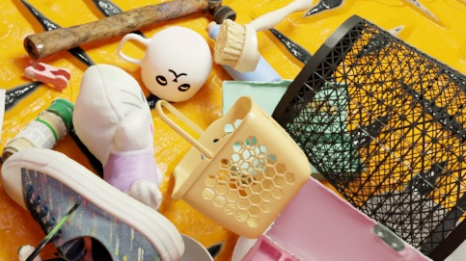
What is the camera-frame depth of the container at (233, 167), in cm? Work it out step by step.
Edge pixels: (173, 171), (311, 170)
Physical size parallel to the image plane ~ 15.1 cm
Apparent size = sqrt((311 - 173)**2 + (171 - 170)**2) = 138 px
Focal length ~ 890 px
Distance = focal length * physical size / apparent size = 890 * 15.1 / 138 = 97.4 cm
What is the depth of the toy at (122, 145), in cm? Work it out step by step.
Edge pixels: (112, 65), (130, 196)
Physical size parallel to the image plane ~ 14.8 cm
Apparent size = sqrt((130 - 112)**2 + (196 - 65)**2) = 132 px
Distance = focal length * physical size / apparent size = 890 * 14.8 / 132 = 99.8 cm
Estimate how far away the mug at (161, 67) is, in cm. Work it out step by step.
Edge pixels: (118, 54), (212, 54)
Physical size parallel to the image plane ~ 12.0 cm
Apparent size = 212 - 118 = 94 px
Distance = focal length * physical size / apparent size = 890 * 12.0 / 94 = 113.6 cm
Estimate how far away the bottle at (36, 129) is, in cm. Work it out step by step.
Edge pixels: (3, 160), (70, 101)
Physical size parallel to the image plane ~ 10.2 cm
Apparent size = sqrt((70 - 3)**2 + (160 - 101)**2) = 89 px
Distance = focal length * physical size / apparent size = 890 * 10.2 / 89 = 102.0 cm
